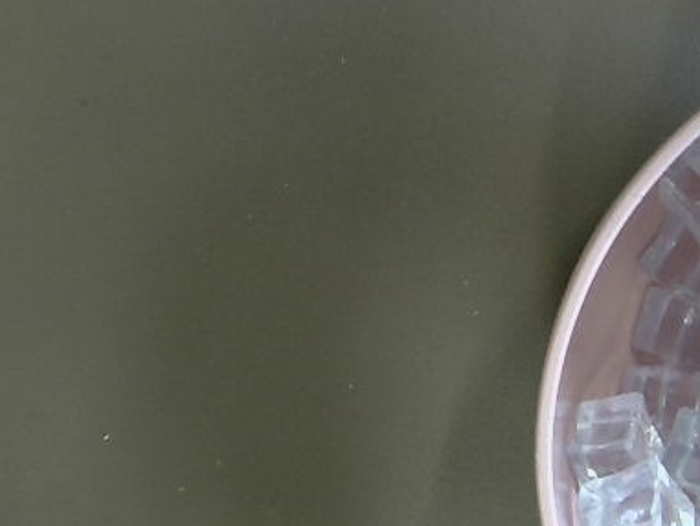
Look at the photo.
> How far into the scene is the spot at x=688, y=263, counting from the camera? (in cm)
25.0 cm.
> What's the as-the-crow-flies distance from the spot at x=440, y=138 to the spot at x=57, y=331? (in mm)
148 mm.
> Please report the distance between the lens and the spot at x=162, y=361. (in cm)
29.8 cm.
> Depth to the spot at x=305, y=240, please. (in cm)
28.7 cm.
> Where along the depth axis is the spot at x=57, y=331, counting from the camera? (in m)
0.299 m.
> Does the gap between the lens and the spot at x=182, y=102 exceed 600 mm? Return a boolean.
False
